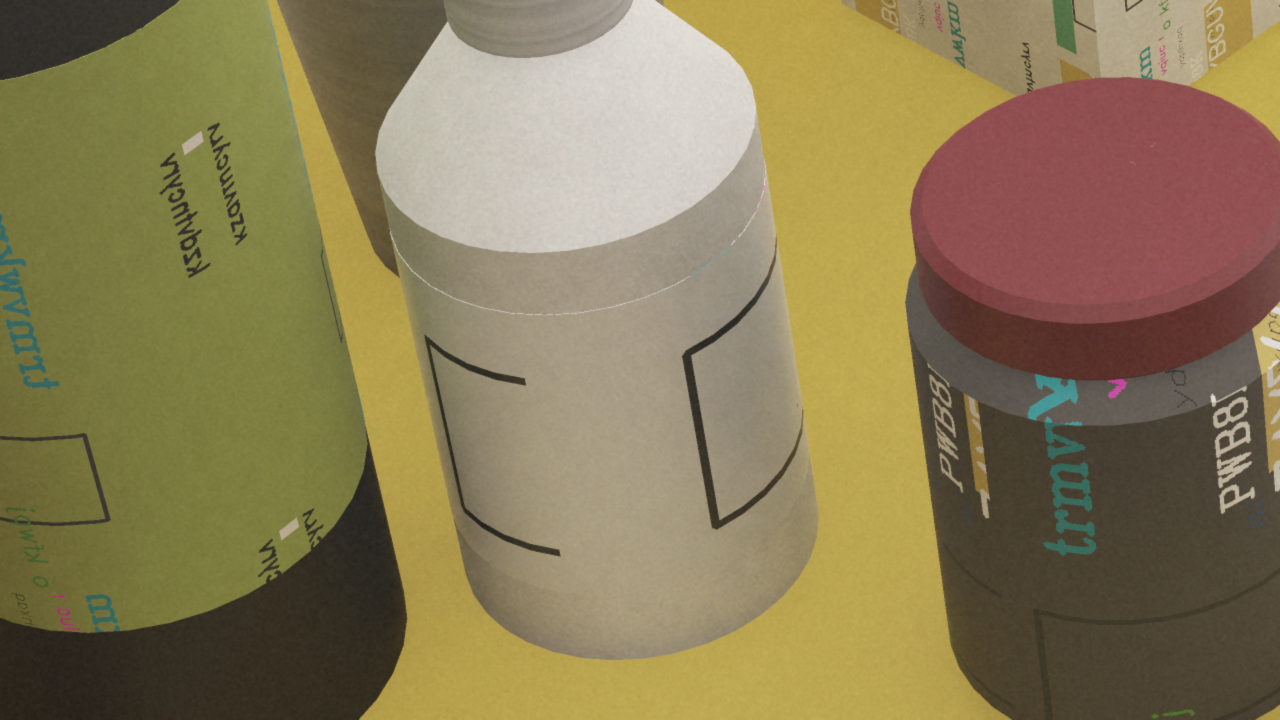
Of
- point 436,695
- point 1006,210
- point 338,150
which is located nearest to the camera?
point 1006,210

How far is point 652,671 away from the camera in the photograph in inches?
32.18

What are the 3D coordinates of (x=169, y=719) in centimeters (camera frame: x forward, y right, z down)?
(79.7, -7.6, 5.8)

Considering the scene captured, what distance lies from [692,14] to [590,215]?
19.9cm

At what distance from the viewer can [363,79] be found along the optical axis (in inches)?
33.94

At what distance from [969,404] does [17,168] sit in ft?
0.485

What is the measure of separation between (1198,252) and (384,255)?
21.7 centimetres

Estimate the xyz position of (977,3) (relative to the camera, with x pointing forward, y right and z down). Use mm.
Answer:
(914, 63, -66)

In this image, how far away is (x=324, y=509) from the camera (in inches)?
31.17

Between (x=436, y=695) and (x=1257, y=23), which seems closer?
(x=436, y=695)

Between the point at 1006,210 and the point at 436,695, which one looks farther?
the point at 436,695

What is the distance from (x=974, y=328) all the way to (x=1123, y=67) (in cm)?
17.3

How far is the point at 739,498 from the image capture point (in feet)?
2.646

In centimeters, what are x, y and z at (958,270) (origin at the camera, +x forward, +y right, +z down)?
(73.7, 4.8, -1.3)

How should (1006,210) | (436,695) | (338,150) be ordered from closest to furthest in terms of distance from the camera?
(1006,210) < (436,695) < (338,150)

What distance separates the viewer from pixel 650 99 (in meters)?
0.766

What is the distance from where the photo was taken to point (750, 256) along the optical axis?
785mm

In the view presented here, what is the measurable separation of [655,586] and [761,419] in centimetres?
3.3

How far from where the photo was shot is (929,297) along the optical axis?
748 mm

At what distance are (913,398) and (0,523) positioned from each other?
17.4cm

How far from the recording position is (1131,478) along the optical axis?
742 millimetres

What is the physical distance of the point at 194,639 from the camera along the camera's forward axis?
78.7cm

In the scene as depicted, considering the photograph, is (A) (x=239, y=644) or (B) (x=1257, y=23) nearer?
(A) (x=239, y=644)
